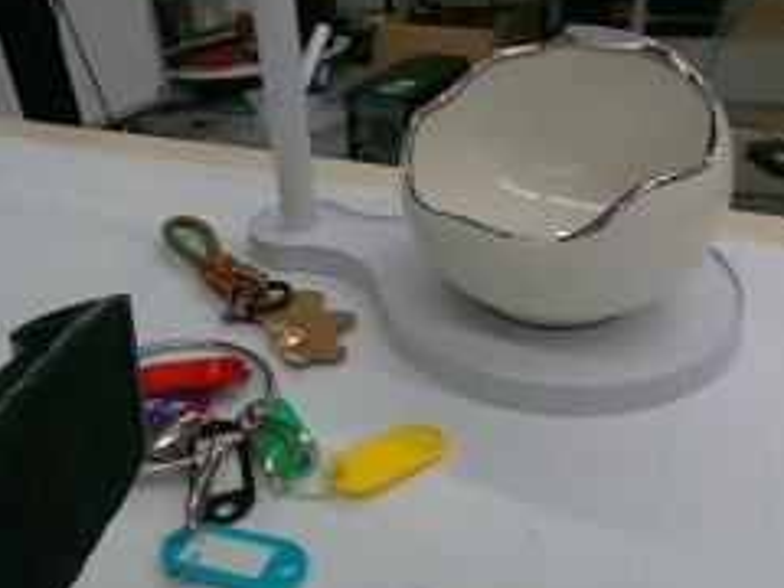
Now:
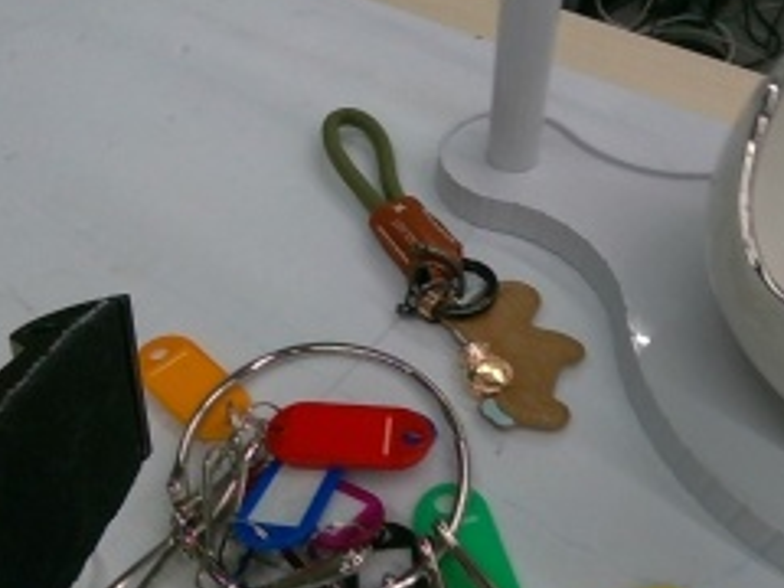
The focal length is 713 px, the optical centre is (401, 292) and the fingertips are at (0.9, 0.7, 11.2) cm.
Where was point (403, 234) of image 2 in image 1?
[223, 271]
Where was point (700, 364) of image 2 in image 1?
[434, 306]
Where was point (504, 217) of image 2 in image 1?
[297, 258]
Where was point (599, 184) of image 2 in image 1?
[361, 230]
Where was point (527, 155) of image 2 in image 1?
[309, 218]
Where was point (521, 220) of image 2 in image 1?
[308, 258]
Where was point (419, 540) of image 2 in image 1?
[240, 422]
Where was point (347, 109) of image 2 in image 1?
[180, 216]
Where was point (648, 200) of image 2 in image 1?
[394, 234]
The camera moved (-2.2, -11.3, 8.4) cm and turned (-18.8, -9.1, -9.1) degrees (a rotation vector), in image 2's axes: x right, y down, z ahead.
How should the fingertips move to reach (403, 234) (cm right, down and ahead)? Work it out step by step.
Same point in image 1: (223, 271)
Lens distortion: small
Without the rotation = (223, 271) rotated by (18.8, 9.1, 9.1) degrees = (357, 9)
Disparity in y = 9 - 234 = -225 px
Pixels from centre = 9 - 292 = -283 px
Depth = (focal length · move down - pixels from centre · move ahead) / disparity = (713 · (-11.3) - (-283) · 8.4) / (-225) = (-8056.9 - (-2377.2)) / (-225) = -5679.7 / (-225) = 25.2 cm
Right of the camera = (x - centre x) · depth / focal length = (403 - 401) · 25.2 / 713 = 0.1 cm
Down from the camera = (y - centre y) · depth / focal length = (234 - 292) · 25.2 / 713 = -2.0 cm
Offset = (right, down, depth) - fingertips = (0.1, -2.0, 25.2) - (0.9, 0.7, 11.2) = (-0.8, -2.7, 14.0) cm
Between the fingers? no
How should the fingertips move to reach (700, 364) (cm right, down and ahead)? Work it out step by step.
Same point in image 1: (434, 306)
Lens distortion: small
Without the rotation = (434, 306) rotated by (18.8, 9.1, 9.1) degrees = (571, 78)
Disparity in y = 78 - 364 = -286 px
Pixels from centre = 78 - 292 = -214 px
Depth = (focal length · move down - pixels from centre · move ahead) / disparity = (713 · (-11.3) - (-214) · 8.4) / (-286) = (-8056.9 - (-1797.6)) / (-286) = -6259.3 / (-286) = 21.9 cm
Right of the camera = (x - centre x) · depth / focal length = (700 - 401) · 21.9 / 713 = 9.2 cm
Down from the camera = (y - centre y) · depth / focal length = (364 - 292) · 21.9 / 713 = 2.2 cm
Offset = (right, down, depth) - fingertips = (9.2, 2.2, 21.9) - (0.9, 0.7, 11.2) = (8.3, 1.5, 10.7) cm
Between the fingers? no
